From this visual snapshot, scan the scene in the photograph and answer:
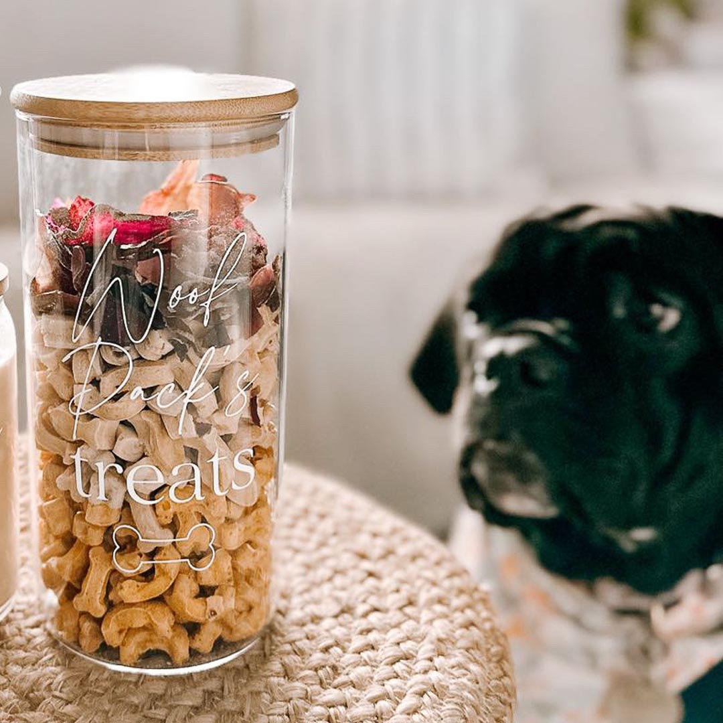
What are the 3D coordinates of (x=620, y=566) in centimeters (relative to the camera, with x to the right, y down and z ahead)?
(28, 23, 108)

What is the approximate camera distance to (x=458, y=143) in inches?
63.2

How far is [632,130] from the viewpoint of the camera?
5.96 feet

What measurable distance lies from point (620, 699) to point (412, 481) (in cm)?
49

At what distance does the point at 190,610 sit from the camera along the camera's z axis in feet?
1.84

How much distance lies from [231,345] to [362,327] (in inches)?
35.7

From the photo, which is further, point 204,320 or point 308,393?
point 308,393

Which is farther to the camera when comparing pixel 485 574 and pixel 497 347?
pixel 485 574

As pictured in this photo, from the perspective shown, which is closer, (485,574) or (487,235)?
(485,574)

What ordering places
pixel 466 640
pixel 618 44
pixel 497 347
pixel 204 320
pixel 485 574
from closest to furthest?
1. pixel 204 320
2. pixel 466 640
3. pixel 497 347
4. pixel 485 574
5. pixel 618 44

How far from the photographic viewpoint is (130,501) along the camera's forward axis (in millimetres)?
535

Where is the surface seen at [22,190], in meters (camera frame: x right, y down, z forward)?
(-0.19, -0.10, 0.56)

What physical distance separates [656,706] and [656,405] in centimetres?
37

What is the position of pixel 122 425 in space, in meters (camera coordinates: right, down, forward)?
(-0.13, 0.03, 0.52)

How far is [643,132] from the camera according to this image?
1.87m

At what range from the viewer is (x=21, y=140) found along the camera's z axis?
54 centimetres

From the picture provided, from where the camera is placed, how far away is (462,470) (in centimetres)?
107

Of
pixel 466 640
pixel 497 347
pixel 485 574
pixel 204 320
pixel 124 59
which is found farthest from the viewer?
pixel 124 59

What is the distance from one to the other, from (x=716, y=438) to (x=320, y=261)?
0.65 metres

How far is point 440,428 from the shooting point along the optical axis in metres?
1.46

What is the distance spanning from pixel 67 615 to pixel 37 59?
0.91m

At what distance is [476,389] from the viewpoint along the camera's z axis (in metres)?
1.02

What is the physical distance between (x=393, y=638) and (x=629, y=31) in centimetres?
192
